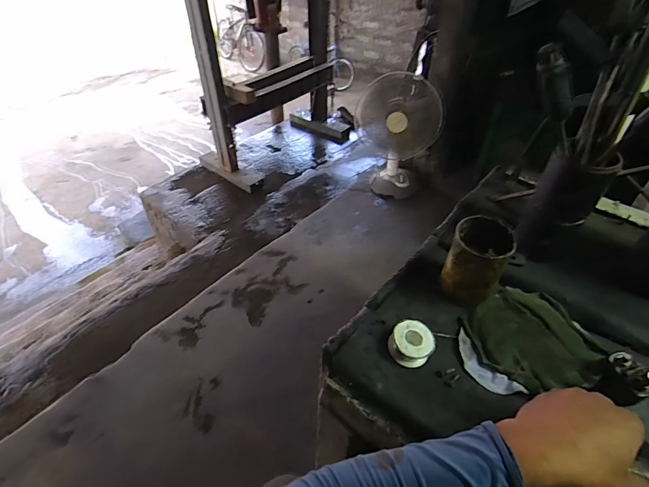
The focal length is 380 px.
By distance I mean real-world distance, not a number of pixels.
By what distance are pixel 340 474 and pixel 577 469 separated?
182 millimetres

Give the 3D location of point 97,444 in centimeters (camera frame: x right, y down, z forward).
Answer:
(-72.7, 64.5, 122.3)

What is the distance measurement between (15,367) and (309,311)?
1354mm

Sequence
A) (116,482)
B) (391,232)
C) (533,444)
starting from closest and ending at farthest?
(533,444), (116,482), (391,232)

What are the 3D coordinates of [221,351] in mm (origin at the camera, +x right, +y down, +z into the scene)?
(-407, 426, 1500)

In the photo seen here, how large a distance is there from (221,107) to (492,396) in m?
2.51

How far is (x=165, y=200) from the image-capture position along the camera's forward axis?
2.72 metres

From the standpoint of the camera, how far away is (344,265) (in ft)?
5.73

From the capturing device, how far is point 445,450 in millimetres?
319

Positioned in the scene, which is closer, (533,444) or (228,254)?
(533,444)

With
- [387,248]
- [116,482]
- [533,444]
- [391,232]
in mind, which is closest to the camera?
[533,444]

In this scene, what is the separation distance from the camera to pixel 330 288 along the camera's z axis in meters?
1.64

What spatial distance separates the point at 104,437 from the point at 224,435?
382mm

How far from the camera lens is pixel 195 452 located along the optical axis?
1.25 metres

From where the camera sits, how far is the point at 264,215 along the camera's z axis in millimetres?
2621

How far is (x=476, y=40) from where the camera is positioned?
1.91m

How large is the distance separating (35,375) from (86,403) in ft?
1.95

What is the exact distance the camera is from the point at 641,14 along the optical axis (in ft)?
1.58

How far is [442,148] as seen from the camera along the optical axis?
2.34 m

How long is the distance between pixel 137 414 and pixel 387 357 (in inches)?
45.99

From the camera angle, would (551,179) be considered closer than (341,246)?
Yes

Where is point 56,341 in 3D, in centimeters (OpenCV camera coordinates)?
(-127.9, 46.7, 182.0)

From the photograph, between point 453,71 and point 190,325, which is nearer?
point 190,325
